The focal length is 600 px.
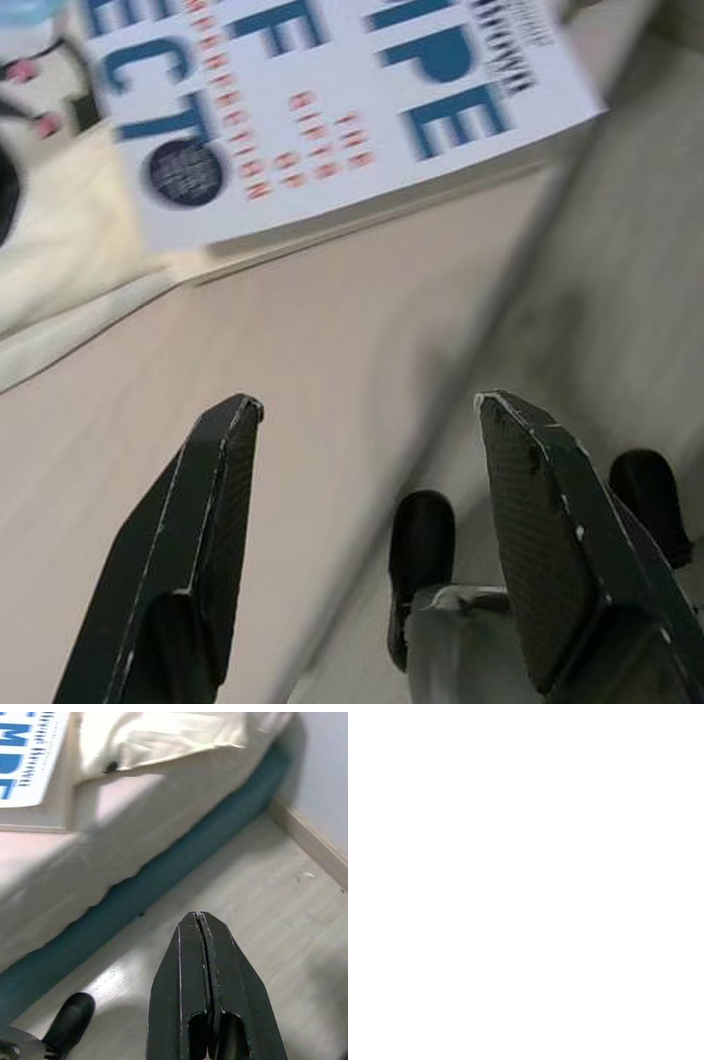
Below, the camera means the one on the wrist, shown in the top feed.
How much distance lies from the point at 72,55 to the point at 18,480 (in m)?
0.21

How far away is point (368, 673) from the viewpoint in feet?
2.22

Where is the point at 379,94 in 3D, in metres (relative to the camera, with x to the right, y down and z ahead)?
(0.012, -0.114, 0.264)

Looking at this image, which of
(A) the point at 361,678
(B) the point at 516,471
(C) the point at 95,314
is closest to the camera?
(B) the point at 516,471

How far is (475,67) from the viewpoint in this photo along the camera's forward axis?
0.27 m

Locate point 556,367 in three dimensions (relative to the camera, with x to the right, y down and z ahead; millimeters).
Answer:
(239, 18, 709)

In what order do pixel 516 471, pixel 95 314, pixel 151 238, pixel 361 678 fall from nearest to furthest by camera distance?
pixel 516 471 < pixel 151 238 < pixel 95 314 < pixel 361 678

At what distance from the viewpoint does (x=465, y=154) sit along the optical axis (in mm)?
259

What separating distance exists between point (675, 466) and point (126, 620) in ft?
2.49

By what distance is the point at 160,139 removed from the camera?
10.30 inches

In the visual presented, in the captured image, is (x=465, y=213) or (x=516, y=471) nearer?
(x=516, y=471)

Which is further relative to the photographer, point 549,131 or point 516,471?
point 549,131

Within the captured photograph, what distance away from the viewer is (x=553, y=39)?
0.27m

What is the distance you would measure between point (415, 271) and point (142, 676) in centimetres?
26.9

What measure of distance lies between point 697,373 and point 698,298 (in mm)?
89

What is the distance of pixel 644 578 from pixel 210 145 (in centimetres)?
24.4

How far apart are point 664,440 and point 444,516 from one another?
0.27 metres

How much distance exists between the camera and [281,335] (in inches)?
12.24

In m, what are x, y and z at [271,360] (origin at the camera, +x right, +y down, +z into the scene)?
(-0.042, 0.004, 0.310)

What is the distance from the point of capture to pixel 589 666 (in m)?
0.08

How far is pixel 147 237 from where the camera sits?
0.830 feet

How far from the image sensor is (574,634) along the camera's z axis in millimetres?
73

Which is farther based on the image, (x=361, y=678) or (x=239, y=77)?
(x=361, y=678)
